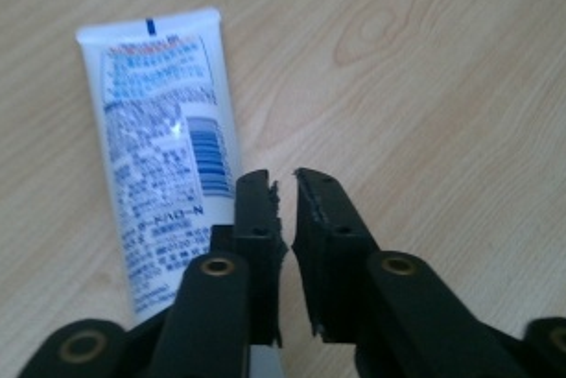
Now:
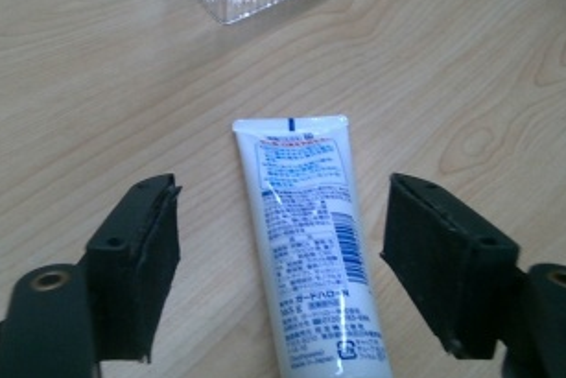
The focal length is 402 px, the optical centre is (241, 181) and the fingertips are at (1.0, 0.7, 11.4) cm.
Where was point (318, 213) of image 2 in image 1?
[171, 121]
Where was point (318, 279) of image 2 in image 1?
[164, 199]
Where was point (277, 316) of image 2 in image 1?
[121, 253]
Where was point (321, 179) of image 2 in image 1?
[179, 83]
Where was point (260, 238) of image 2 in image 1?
[105, 163]
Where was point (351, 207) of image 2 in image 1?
[216, 110]
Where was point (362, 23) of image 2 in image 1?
out of view
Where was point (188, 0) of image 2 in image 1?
out of view
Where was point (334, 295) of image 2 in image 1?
[184, 216]
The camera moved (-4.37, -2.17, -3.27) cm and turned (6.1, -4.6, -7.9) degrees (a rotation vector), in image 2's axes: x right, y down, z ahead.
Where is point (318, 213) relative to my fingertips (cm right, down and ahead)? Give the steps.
Match in image 1: (171, 121)
Lens distortion: small
With the camera's turn undone = (171, 121) rotated by (-6.1, 4.6, 7.9) degrees = (210, 158)
Disparity in x = 210 - 318 = -108 px
Pixels from centre = 210 - 241 = -31 px
Depth = (focal length * move right - pixels from centre * move ahead) / disparity = (402 * (-4.37) - (-31) * (-3.27)) / (-108) = (-1756.74 - 101.37) / (-108) = -1858.11 / (-108) = 17.2 cm
Right of the camera = (x - centre x) * depth / focal length = (318 - 241) * 17.2 / 402 = 3.3 cm
Down from the camera = (y - centre y) * depth / focal length = (213 - 181) * 17.2 / 402 = 1.4 cm
Offset = (right, down, depth) - fingertips = (3.3, 1.4, 17.2) - (1.0, 0.7, 11.4) = (2.3, 0.7, 5.8) cm
Is that point where the fingertips would close? no
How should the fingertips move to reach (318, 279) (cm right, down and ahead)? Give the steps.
Match in image 1: (164, 199)
Lens distortion: small
With the camera's turn undone = (164, 199) rotated by (-6.1, 4.6, 7.9) degrees = (192, 233)
Disparity in x = 192 - 318 = -126 px
Pixels from centre = 192 - 241 = -49 px
Depth = (focal length * move right - pixels from centre * move ahead) / disparity = (402 * (-4.37) - (-49) * (-3.27)) / (-126) = (-1756.74 - 160.23) / (-126) = -1916.97 / (-126) = 15.2 cm
Right of the camera = (x - centre x) * depth / focal length = (318 - 241) * 15.2 / 402 = 2.9 cm
Down from the camera = (y - centre y) * depth / focal length = (279 - 181) * 15.2 / 402 = 3.7 cm
Offset = (right, down, depth) - fingertips = (2.9, 3.7, 15.2) - (1.0, 0.7, 11.4) = (1.9, 3.0, 3.8) cm
Is that point where the fingertips would close? no
